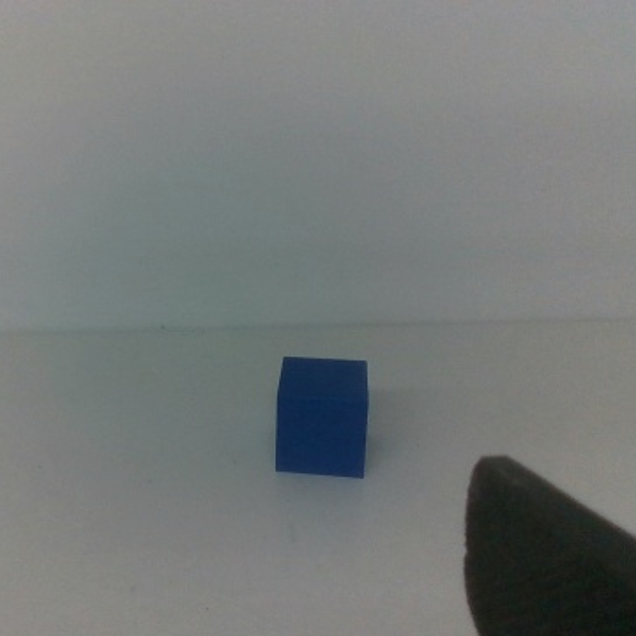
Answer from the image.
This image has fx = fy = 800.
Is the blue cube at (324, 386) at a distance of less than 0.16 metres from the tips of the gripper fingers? no
